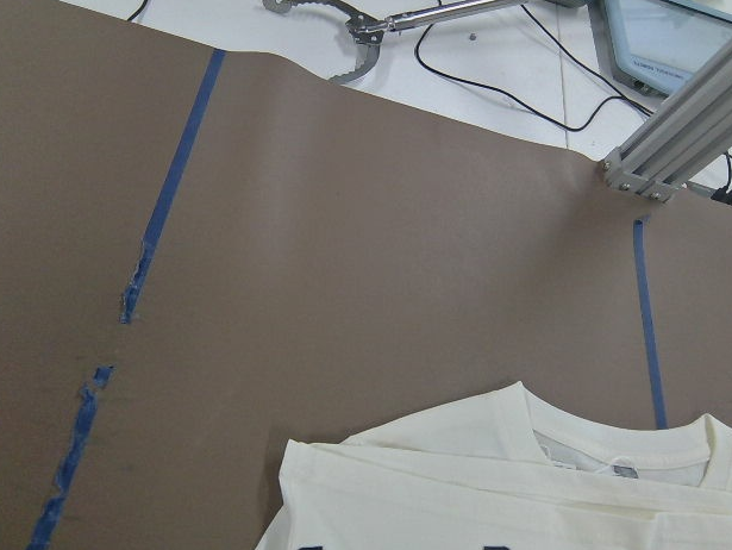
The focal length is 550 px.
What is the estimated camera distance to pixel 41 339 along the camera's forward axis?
332mm

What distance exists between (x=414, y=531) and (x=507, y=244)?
0.784ft

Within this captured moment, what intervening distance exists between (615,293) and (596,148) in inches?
12.41

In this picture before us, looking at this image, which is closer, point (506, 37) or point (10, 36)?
point (10, 36)

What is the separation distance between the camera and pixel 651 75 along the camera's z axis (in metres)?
0.782

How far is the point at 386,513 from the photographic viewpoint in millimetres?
339

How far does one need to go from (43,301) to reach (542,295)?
0.360 meters

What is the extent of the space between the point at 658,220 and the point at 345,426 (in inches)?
14.52

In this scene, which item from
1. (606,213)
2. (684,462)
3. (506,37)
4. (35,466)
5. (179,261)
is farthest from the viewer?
(506,37)

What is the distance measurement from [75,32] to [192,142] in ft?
0.447

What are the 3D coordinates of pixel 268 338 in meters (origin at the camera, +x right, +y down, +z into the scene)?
(-0.066, 0.043, 0.371)

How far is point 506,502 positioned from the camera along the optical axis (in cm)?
36.3

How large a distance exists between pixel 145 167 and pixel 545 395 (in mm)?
338

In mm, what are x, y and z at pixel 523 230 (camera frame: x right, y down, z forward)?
(135, -38, 476)

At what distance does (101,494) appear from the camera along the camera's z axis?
304 millimetres

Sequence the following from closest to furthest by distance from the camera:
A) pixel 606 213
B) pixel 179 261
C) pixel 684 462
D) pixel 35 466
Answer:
pixel 35 466
pixel 179 261
pixel 684 462
pixel 606 213

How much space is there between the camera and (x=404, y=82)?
0.675m

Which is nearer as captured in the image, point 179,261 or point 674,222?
point 179,261

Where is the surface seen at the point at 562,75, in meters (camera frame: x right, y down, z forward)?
(0.271, -0.275, 0.767)

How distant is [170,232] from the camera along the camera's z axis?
387 millimetres

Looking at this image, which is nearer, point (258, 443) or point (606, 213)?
point (258, 443)

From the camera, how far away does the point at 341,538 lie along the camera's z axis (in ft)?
1.068

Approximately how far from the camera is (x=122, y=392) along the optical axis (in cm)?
33.1
